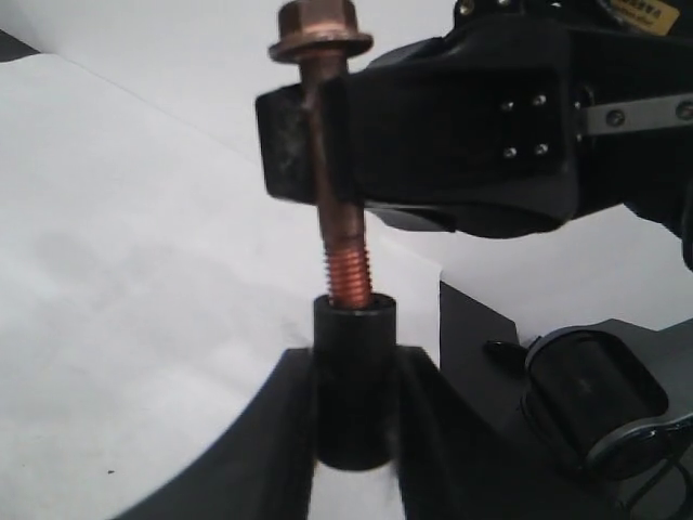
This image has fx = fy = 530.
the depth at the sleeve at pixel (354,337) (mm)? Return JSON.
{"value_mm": 104}
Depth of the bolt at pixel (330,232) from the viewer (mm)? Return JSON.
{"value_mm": 109}
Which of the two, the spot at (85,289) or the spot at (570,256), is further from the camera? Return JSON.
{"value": "spot at (570,256)"}
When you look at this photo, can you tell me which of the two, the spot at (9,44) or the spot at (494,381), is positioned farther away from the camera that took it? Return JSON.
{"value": "spot at (9,44)"}
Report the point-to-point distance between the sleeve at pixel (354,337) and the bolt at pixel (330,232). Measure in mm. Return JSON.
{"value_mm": 22}
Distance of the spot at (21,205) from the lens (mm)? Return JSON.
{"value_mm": 446}
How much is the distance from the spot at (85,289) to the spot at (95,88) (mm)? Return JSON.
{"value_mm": 363}
